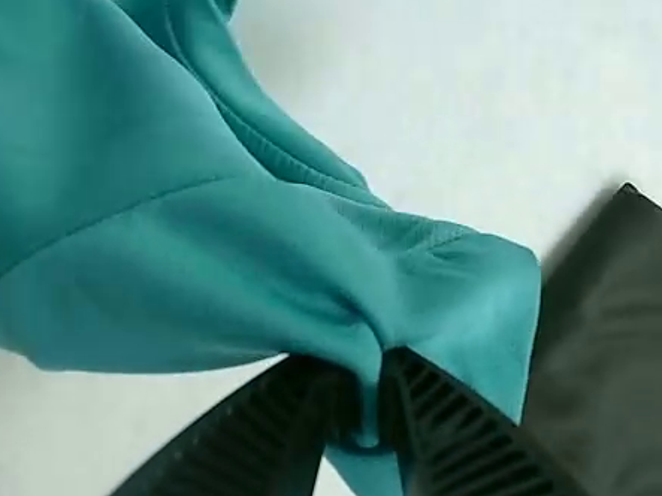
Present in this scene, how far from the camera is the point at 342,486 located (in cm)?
28.7

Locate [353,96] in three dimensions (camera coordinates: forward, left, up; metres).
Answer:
(0.281, -0.009, 0.063)

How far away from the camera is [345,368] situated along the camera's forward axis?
0.411 feet

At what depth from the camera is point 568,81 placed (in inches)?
11.49

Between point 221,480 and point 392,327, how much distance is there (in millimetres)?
51

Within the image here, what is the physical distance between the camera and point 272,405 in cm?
11.1

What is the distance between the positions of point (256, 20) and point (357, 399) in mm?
192

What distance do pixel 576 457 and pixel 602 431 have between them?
1.7cm

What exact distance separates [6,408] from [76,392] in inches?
0.99

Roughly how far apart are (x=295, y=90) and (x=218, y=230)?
153 millimetres

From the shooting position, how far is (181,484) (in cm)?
9.2

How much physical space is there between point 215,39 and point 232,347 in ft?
0.413

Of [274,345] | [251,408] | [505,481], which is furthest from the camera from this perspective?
[274,345]

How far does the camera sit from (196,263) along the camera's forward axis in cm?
13.6

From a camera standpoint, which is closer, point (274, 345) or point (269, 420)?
point (269, 420)

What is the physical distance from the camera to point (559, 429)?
0.271 m

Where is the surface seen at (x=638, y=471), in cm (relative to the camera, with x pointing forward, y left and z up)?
(27.8, -13.2, -9.6)

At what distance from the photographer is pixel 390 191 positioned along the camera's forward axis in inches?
11.20

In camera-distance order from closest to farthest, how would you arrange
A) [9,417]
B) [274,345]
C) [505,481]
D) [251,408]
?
[505,481] < [251,408] < [274,345] < [9,417]

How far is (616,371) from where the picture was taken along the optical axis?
0.915 feet

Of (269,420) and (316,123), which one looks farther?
(316,123)

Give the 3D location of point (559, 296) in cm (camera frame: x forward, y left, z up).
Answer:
(28.4, -9.9, -2.1)

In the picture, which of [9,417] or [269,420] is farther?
[9,417]
